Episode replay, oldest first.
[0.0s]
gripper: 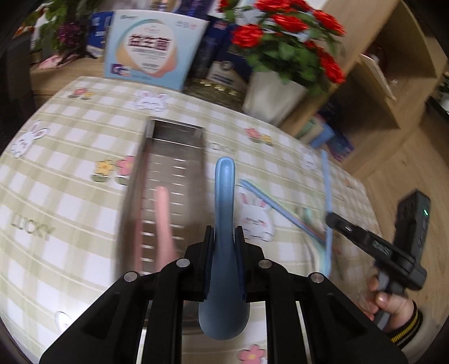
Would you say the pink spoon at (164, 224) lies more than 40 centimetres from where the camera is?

No

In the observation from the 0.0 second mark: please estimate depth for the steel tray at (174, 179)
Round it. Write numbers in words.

Twenty-five centimetres

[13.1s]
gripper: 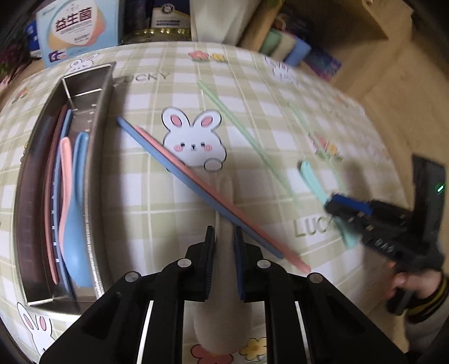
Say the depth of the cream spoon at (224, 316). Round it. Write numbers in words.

Eight centimetres

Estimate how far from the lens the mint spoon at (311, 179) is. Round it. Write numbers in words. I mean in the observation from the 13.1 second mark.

Twenty centimetres

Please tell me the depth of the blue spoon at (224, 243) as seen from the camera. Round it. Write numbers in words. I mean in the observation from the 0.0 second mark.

Eleven centimetres

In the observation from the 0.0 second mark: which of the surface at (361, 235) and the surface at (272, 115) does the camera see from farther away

The surface at (272, 115)

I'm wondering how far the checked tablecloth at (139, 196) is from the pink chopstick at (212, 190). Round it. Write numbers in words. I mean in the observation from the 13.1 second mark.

Seven centimetres

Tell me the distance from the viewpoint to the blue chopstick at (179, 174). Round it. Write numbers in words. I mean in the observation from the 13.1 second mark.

Sixteen centimetres

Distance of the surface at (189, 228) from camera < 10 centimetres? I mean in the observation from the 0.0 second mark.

No

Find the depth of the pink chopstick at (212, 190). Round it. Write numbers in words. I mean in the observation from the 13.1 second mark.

Sixteen centimetres

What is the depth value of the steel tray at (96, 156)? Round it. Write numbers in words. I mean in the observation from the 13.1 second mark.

Twelve centimetres

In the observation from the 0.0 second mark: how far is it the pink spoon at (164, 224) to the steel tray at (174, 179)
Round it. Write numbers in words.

Eight centimetres

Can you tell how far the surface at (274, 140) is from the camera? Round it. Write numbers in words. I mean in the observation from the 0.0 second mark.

Forty-four centimetres

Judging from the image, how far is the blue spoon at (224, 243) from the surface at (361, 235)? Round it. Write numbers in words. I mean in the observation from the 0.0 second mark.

Sixteen centimetres

